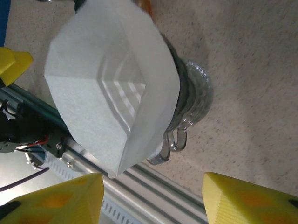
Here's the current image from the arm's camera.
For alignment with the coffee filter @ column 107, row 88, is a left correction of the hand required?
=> yes
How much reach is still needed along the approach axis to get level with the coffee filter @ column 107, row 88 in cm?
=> 2.8
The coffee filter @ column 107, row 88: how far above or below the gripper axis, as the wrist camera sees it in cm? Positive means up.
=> 4.0
